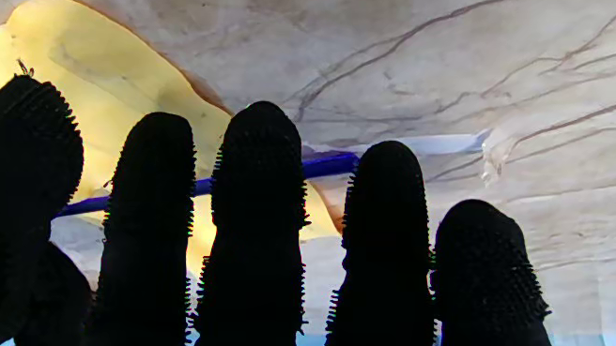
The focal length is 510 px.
(1) How distant is the spot at (543, 15) from the cloth at (86, 65)? Reply in plain English.
Solution: Straight-line distance, the cloth at (86, 65) to the spot at (543, 15): 0.107 m.
(2) What depth would a depth sensor at the camera report for the spot at (133, 187)? Use a full sentence.
Solution: The spot at (133, 187) has a depth from the camera of 0.111 m.
(3) What's the camera depth reading for the cloth at (86, 65)? Use a full sentence.
Solution: Relative to the camera, the cloth at (86, 65) sits at a depth of 0.128 m.
(4) Need depth of the spot at (574, 226) from the camera. Use a full sentence.
Solution: From the viewpoint of this photo, the spot at (574, 226) is 0.226 m away.
(5) Of the spot at (543, 15) and the spot at (213, 78), which lies nearer to the camera? Use a full sentence.
Solution: From the camera's viewpoint, the closer of the spot at (543, 15) and the spot at (213, 78) is the spot at (543, 15).
(6) Tell me the distance from the viewpoint to the spot at (469, 118). Use a full sentence.
Solution: The range from the camera to the spot at (469, 118) is 0.150 m.
(7) What's the straight distance from the spot at (133, 187) over to the spot at (574, 226)? Use a full sentence.
Solution: The distance of the spot at (133, 187) from the spot at (574, 226) is about 0.186 m.
(8) Depth to the spot at (259, 131), please. Use a full sentence.
Solution: In this image, the depth of the spot at (259, 131) is roughly 0.104 m.
